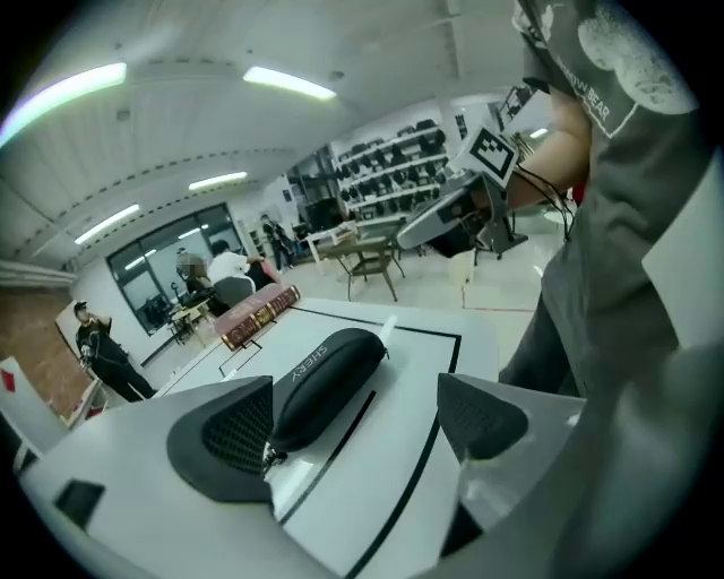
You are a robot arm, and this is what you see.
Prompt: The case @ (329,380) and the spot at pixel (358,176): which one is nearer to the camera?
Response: the case @ (329,380)

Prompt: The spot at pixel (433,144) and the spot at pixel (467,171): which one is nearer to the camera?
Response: the spot at pixel (467,171)

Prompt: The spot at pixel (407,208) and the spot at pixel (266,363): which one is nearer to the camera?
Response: the spot at pixel (266,363)

